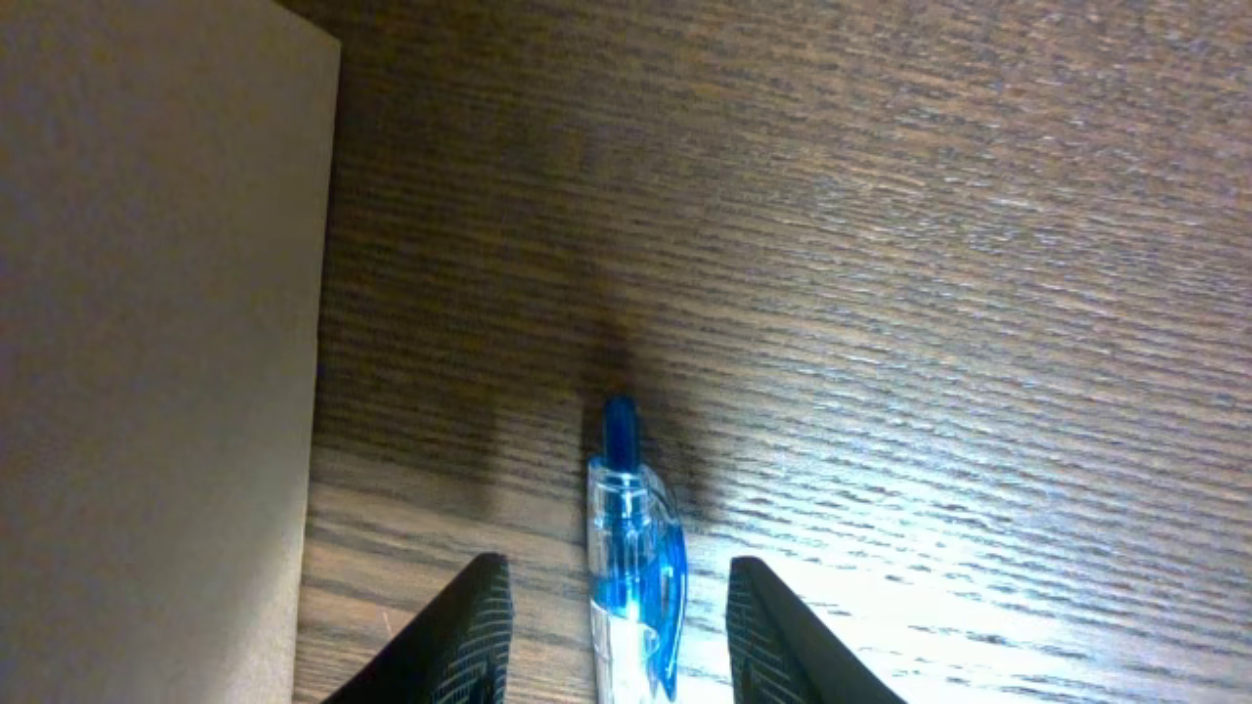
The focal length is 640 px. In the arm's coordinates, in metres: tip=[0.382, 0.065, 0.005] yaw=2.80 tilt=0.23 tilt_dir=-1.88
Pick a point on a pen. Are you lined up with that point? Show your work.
Pen: pixel (636, 546)
Spot straight below the gripper: (619, 552)
Gap right in the picture ≈ 0.003 m
Gap up in the picture ≈ 0.001 m
Picture right, in the arm's axes = (cos(yaw), sin(yaw)) = (cos(2.80), sin(2.80)) = (-0.942, 0.335)
Picture up, in the arm's axes = (-sin(yaw), cos(yaw)) = (-0.335, -0.942)
Move = gap right * picture right + gap up * picture up = 0.003 * (-0.942, 0.335) + 0.001 * (-0.335, -0.942) = (-0.003, 0.000) m
Target = tip + move = (0.382, 0.065) + (-0.003, 0.000) = (0.379, 0.065) m
Distance to move = sqrt((-0.003)^2 + 0.000^2) = 0.003 m
Lined up (within 0.02 m)? 0.003 < 0.02, so yes
